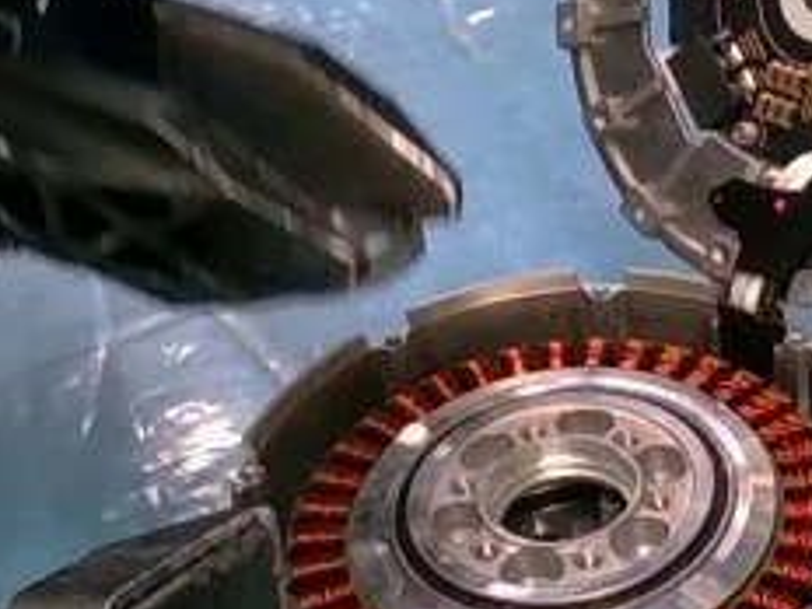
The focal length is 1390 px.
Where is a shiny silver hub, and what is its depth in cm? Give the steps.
Position in the image: (572, 516)
Edge pixels: (355, 519), (775, 519)
Apparent size = 775 - 355 = 420 px
Actual size: about 5.8 cm
Depth = focal length * actual size / apparent size = 1390 * 5.8 / 420 = 19.2 cm
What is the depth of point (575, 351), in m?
0.217
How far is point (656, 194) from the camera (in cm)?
22.1
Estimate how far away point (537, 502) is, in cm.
19.9
